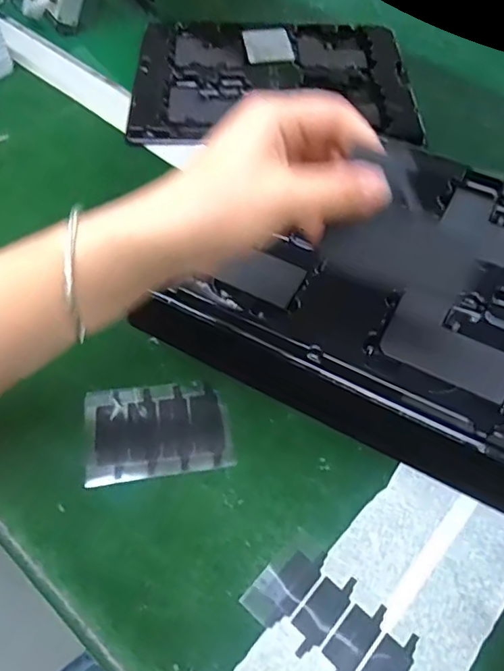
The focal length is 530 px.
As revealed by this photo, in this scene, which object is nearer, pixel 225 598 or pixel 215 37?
pixel 225 598

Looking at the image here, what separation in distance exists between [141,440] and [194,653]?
0.13m

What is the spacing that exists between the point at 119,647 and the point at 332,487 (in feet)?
0.49

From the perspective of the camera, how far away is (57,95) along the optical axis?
55.3 centimetres

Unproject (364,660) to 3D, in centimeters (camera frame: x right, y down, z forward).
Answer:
(6.0, 17.4, 28.6)

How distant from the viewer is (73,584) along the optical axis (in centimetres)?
30.2

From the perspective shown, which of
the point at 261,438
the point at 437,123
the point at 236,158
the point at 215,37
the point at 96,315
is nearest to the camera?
the point at 236,158

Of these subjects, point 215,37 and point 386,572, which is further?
point 215,37

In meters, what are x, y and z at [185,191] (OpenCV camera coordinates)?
(-0.031, -0.066, 0.245)

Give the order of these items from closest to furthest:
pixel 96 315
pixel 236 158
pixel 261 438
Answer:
pixel 236 158 < pixel 96 315 < pixel 261 438

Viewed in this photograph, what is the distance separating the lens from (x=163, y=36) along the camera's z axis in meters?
0.59

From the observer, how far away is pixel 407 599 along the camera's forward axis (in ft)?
0.99

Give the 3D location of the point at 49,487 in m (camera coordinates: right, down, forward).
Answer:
(-0.127, 0.095, 0.334)

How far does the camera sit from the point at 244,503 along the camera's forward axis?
1.085ft

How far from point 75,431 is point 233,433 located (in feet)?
0.34

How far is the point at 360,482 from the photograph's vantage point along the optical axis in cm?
33.8

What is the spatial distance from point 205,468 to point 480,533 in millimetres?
173

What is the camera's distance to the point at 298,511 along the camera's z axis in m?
0.33

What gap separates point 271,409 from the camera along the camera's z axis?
14.54 inches

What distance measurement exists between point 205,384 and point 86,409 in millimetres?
82

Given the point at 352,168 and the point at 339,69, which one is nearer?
the point at 352,168

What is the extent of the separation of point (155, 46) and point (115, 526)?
510 millimetres

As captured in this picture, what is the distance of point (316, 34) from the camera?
0.62m
